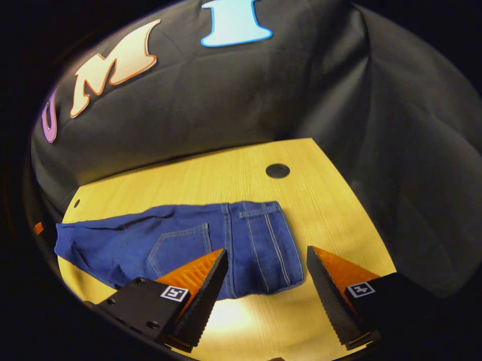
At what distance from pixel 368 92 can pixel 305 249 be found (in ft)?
1.731

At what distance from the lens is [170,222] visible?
0.271 m

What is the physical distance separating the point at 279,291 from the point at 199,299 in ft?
0.502

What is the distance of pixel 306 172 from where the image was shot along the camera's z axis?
34.9cm

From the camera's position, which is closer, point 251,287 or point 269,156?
point 251,287

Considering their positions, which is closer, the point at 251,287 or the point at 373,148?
the point at 251,287

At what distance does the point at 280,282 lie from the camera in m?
0.170

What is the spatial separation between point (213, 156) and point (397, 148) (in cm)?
56.5

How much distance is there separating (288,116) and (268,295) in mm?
466

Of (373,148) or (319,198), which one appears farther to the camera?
(373,148)

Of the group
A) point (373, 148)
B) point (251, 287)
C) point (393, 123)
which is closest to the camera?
point (251, 287)

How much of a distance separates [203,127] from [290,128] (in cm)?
24.8

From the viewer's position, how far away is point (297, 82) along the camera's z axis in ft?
1.079

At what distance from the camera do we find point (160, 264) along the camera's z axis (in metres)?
0.206

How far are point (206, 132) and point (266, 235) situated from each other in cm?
34.1

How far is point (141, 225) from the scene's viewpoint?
27.2 centimetres

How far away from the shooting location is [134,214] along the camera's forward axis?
0.301 meters

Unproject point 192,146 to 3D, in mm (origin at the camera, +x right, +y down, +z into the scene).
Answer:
(-145, -114, 451)

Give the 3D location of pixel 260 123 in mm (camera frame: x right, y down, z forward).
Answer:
(50, -179, 419)

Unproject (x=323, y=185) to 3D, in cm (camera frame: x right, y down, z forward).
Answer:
(17.3, 1.2, 31.0)

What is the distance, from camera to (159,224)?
0.270 m

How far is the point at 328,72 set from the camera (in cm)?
29.5

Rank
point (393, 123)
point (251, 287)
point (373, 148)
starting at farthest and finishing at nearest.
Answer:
point (373, 148) > point (393, 123) > point (251, 287)
